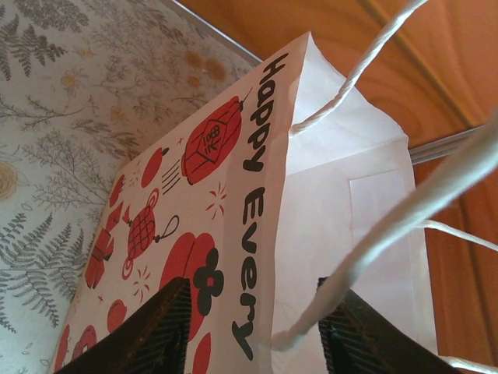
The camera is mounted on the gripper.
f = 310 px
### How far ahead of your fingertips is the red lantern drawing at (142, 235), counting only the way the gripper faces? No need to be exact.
~10 centimeters

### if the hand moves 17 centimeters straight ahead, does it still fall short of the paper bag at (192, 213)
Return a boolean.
False

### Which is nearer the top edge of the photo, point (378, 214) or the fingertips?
Point (378, 214)

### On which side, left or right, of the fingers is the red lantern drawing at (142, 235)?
Left

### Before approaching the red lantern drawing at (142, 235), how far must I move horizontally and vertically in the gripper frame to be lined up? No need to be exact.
Left by 8 centimeters and down by 5 centimeters

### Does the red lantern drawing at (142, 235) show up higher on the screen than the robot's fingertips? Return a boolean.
True

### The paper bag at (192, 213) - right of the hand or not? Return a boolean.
False

